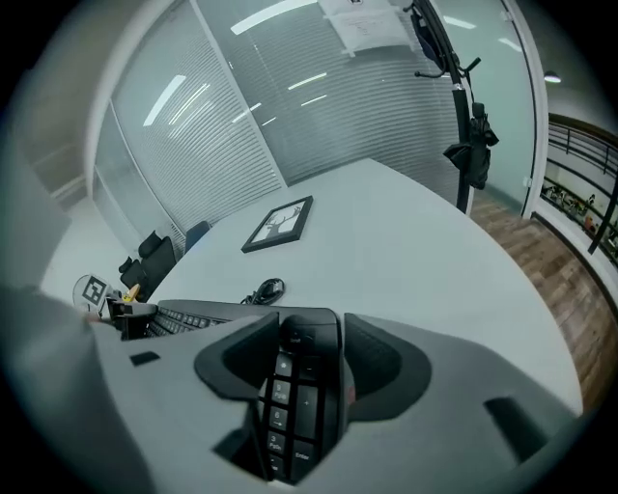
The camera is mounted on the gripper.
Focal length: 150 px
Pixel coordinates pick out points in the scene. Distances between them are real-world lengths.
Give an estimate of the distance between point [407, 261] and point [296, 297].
The 3D distance between point [407, 261] and point [296, 297] comes to 0.133 m.
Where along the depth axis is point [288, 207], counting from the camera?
The range from the camera to point [288, 207] is 0.425 m.
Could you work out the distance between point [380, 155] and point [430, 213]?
Straight-line distance, point [380, 155] to point [430, 213]: 0.592 m.
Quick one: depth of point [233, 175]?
From the lens, point [233, 175] is about 0.741 m away.
